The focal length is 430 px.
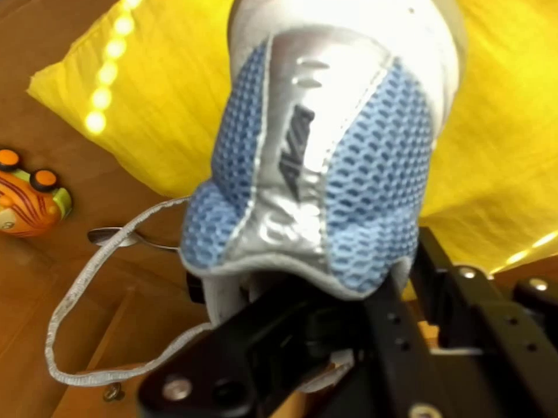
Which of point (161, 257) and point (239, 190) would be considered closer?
point (239, 190)

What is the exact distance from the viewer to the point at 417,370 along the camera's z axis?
0.251 feet

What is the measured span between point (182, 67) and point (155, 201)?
0.940 feet

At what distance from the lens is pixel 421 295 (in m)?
0.155

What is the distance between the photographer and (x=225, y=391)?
0.282 ft

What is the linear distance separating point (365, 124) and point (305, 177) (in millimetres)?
20

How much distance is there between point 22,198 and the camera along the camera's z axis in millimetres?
509

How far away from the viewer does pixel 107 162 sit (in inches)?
20.00

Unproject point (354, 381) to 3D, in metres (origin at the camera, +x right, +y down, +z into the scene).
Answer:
(0.015, 0.035, 0.086)

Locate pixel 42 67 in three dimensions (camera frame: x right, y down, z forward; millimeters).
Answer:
(-227, -137, 434)

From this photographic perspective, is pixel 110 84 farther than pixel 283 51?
Yes

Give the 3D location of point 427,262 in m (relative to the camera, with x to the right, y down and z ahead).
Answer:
(0.052, 0.019, 0.146)

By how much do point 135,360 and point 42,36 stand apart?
0.426m

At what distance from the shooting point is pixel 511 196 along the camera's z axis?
11.39 inches

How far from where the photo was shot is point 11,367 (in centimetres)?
59.0

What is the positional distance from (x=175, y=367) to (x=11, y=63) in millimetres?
455

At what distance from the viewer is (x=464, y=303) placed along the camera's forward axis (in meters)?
0.111

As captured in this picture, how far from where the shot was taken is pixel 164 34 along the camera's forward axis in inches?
10.92

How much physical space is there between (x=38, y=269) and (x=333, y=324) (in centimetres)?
64.9

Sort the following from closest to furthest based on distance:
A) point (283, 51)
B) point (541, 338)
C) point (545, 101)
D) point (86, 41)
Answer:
1. point (541, 338)
2. point (283, 51)
3. point (545, 101)
4. point (86, 41)

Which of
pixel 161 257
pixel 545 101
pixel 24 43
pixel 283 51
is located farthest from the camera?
pixel 161 257

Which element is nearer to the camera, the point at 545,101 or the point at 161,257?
the point at 545,101

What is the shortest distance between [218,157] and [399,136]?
0.156 ft
